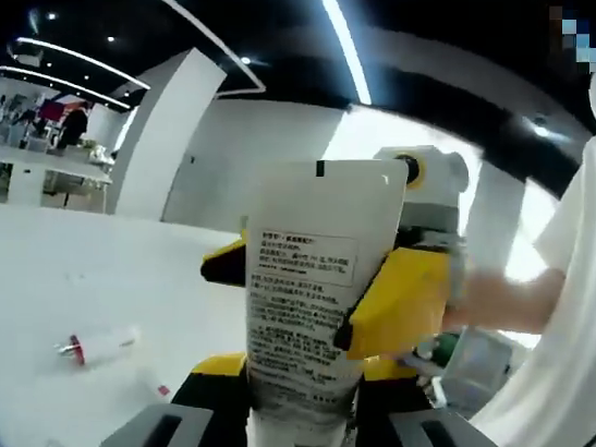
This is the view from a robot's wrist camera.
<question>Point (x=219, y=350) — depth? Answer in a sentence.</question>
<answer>I'd say 38.8cm.</answer>
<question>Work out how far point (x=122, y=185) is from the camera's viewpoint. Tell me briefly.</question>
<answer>Roughly 198.7cm.</answer>
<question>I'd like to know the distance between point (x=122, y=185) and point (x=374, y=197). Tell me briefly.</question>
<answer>roughly 277.8cm</answer>
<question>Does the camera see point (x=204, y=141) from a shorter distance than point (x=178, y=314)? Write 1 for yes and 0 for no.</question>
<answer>0</answer>
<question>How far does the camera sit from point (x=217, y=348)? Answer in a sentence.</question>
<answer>I'd say 39.2cm.</answer>
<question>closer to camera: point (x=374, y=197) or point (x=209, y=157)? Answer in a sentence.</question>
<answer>Point (x=374, y=197) is closer to the camera.</answer>
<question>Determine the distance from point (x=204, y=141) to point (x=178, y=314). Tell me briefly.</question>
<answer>About 333.3cm apart.</answer>
